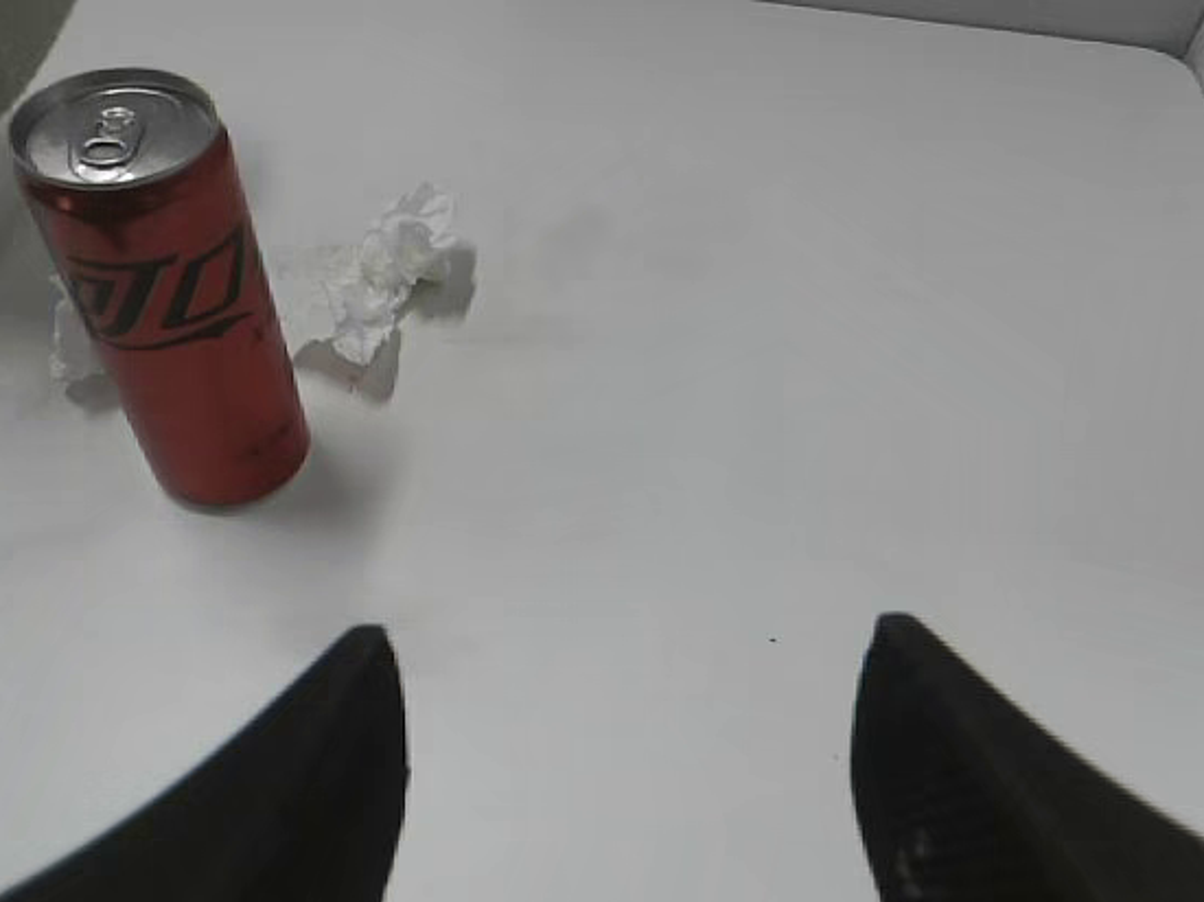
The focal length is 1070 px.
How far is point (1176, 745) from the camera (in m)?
0.350
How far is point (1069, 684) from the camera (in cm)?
36.1
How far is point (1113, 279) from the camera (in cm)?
49.7
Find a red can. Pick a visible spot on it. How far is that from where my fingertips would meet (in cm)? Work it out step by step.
Where the fingertips would meet: at (637, 711), depth ≈ 12.1 cm
Red can: at (125, 163), depth ≈ 27.7 cm
Forward = object depth - fingertip depth = 27.7 - 12.1 = 15.6 cm
Right of the fingertips ≈ -13.2 cm
Down from the fingertips ≈ -10.8 cm
Straight-line distance = sqrt(forward^2 + right^2 + down^2) = sqrt(15.6^2 + (-13.2)^2 + (-10.8)^2) = 23.1 cm
